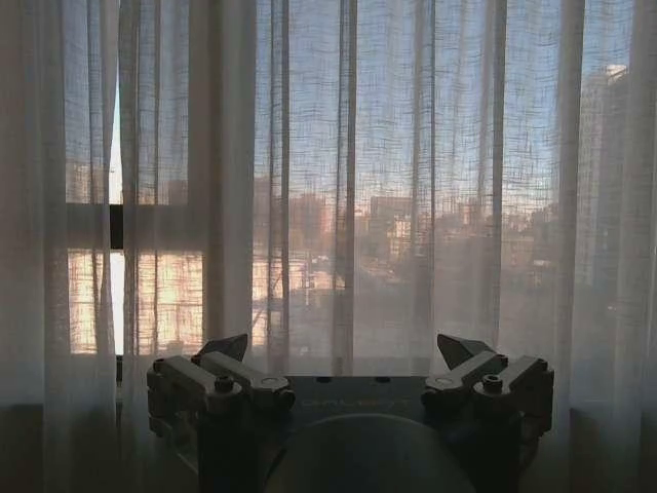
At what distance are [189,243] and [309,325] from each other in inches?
11.80

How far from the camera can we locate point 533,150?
0.83 meters

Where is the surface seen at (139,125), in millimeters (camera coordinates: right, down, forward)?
(-380, -255, 821)

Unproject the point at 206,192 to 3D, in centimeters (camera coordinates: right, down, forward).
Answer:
(-24.1, -11.7, 82.6)

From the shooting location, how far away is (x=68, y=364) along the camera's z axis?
0.85 metres

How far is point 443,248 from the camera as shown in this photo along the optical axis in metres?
0.83

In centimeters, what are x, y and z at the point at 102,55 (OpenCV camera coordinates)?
(-46.2, -40.3, 82.8)

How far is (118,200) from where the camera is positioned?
86.2 centimetres

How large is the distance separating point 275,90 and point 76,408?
31.37 inches

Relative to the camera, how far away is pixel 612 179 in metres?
0.84

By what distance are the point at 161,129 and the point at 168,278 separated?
0.30 meters

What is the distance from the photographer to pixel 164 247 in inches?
32.62

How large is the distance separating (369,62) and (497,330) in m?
0.62

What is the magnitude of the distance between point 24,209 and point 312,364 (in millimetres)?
684

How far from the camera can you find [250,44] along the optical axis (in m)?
0.81

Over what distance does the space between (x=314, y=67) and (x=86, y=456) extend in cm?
96.4

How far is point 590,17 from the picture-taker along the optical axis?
2.705 feet

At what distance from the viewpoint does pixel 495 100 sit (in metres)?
0.82
